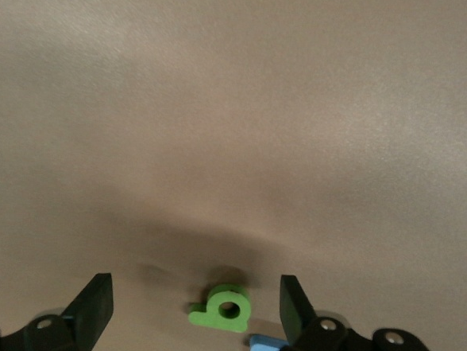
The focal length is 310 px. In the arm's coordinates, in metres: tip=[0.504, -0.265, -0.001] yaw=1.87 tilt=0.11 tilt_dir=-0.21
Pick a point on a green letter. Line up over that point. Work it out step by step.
Green letter: at (222, 309)
Spot straight below the gripper: (197, 288)
Error right in the image: about 0.013 m
Error up in the image: about -0.011 m
Image right, in the arm's axes = (cos(yaw), sin(yaw)) = (cos(1.87), sin(1.87)) = (-0.295, 0.956)
Image up, in the arm's axes = (-sin(yaw), cos(yaw)) = (-0.956, -0.295)
Move = error right * image right + error up * image up = 0.013 * (-0.295, 0.956) + (-0.011) * (-0.956, -0.295) = (0.007, 0.016) m
New position = tip + move = (0.504, -0.265) + (0.007, 0.016) = (0.511, -0.249) m
Length of the move = sqrt(0.007^2 + 0.016^2) = 0.017 m
Lined up already (within 0.02 m)? 0.017 < 0.02, so yes
